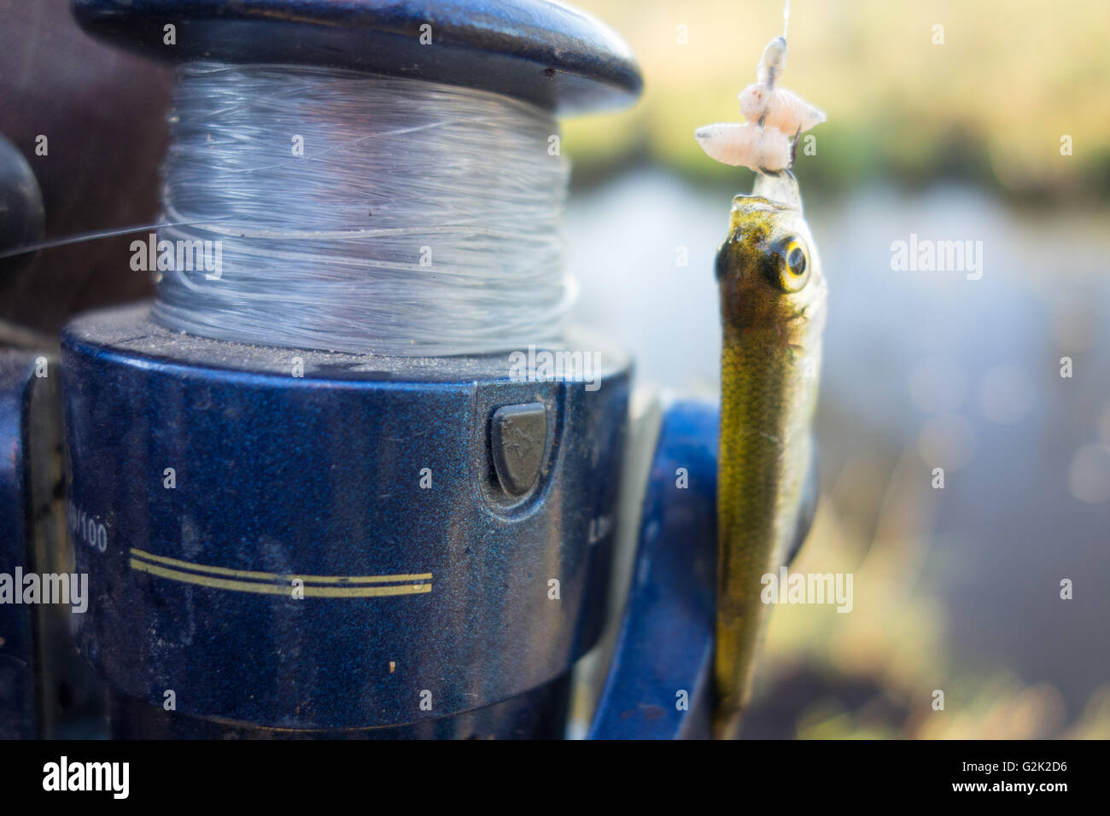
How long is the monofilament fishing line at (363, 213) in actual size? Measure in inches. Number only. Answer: 1.5
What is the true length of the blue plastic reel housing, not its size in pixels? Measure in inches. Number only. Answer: 1.9
